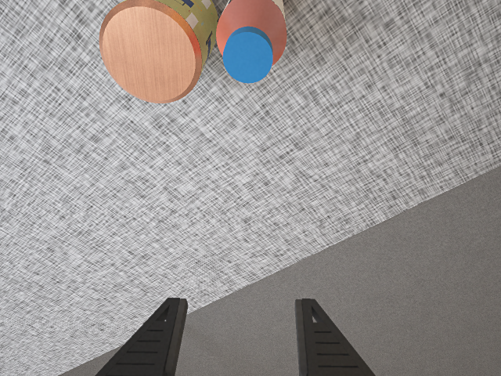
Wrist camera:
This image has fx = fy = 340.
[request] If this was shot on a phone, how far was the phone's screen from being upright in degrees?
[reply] 51 deg
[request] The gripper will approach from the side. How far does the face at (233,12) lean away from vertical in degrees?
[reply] 22 deg
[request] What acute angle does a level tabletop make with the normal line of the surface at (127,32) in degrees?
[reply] 90 deg
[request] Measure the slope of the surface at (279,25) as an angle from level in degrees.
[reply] 69 deg
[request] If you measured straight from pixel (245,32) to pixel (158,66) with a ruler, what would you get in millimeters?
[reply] 85 millimeters
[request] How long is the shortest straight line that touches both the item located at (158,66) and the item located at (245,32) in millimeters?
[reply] 12 millimeters
